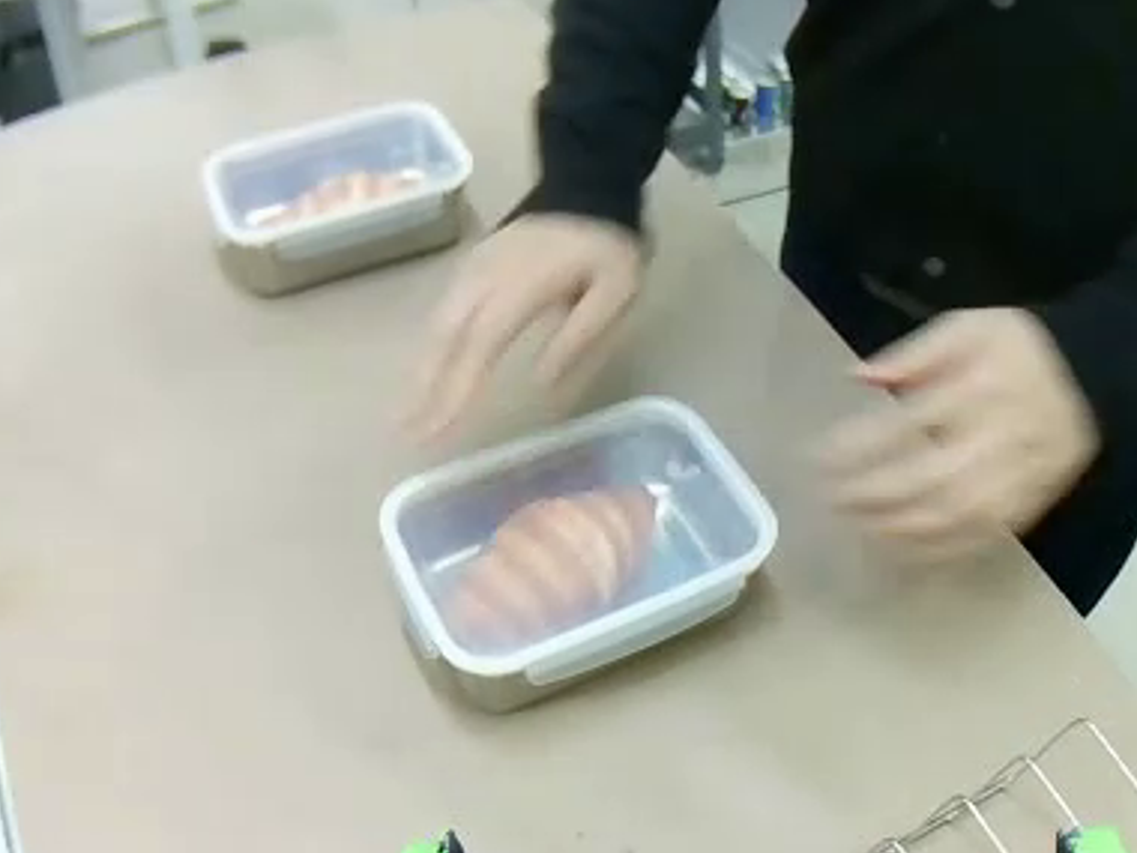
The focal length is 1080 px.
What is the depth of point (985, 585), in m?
0.629
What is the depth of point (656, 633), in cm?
56.1
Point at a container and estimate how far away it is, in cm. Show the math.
Position in the image: (638, 534)
Edges: (409, 613), (753, 484)
Apparent size = √((753 - 409)² + (613 - 484)²) = 367 px
True size ≈ 19.7 cm
Depth = focal length · true size / apparent size = 1080 · 19.7 / 367 = 58.0 cm
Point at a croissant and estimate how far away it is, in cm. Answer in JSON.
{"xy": [564, 555], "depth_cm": 56.2}
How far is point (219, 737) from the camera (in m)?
0.526
